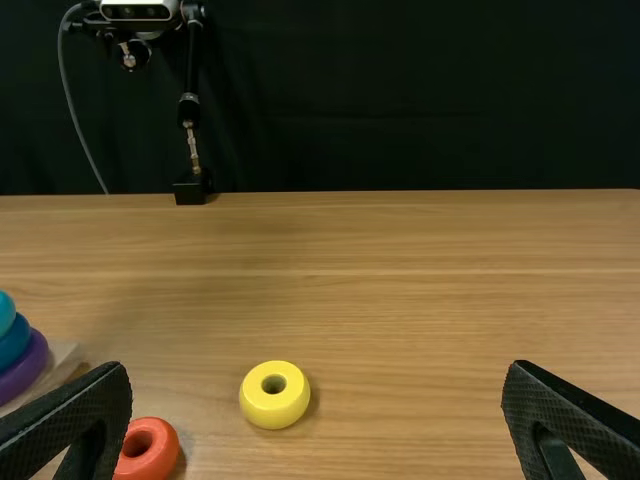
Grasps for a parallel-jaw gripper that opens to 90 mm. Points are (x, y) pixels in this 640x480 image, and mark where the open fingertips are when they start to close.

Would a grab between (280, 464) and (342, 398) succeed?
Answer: No

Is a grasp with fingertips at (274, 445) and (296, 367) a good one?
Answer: Yes

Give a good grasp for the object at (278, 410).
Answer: [[226, 410], [325, 393]]

